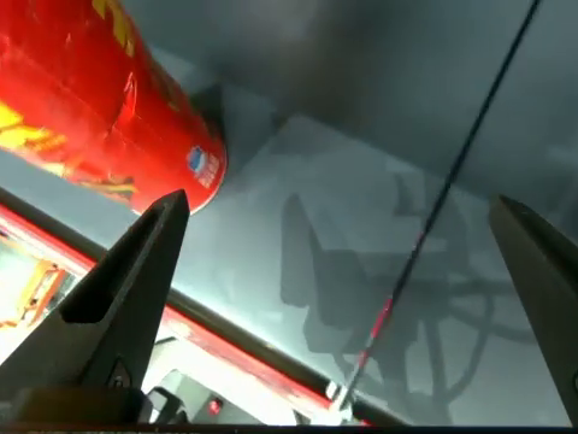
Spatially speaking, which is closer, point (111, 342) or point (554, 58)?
point (111, 342)

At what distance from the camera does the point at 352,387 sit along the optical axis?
20.2 cm

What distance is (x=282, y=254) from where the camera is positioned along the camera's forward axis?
0.22m

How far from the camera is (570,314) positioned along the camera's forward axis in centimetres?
8.0

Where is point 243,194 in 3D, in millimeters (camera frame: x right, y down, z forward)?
(-26, -13, 236)

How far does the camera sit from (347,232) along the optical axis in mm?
222

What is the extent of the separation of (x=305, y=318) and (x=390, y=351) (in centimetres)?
4.8

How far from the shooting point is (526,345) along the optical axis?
0.20 m

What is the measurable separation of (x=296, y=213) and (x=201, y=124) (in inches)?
2.78

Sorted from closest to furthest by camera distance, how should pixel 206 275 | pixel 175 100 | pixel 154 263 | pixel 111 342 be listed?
pixel 111 342
pixel 154 263
pixel 175 100
pixel 206 275

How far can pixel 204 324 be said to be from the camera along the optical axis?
0.23m

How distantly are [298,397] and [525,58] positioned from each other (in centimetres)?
24.0

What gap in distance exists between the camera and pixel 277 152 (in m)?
0.24

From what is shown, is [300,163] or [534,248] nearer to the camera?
[534,248]

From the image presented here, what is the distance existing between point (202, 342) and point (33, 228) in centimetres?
12.7

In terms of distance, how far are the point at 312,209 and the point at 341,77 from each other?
87 mm

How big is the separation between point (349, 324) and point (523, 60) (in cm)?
19.2

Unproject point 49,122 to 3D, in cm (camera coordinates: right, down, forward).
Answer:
(-7.3, -2.9, 12.6)

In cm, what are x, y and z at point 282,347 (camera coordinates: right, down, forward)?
(-0.3, 7.0, 21.2)

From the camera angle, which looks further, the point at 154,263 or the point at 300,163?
the point at 300,163

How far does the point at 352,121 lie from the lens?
23.9 centimetres

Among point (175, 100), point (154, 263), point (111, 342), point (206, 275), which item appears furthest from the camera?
point (206, 275)

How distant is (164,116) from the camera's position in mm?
165
